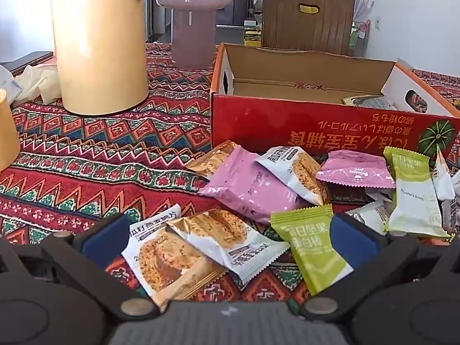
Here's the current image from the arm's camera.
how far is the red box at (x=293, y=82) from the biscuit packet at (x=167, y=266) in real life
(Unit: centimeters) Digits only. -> 41
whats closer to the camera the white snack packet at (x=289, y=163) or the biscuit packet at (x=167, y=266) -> biscuit packet
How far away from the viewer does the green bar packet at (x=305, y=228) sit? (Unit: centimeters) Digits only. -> 23
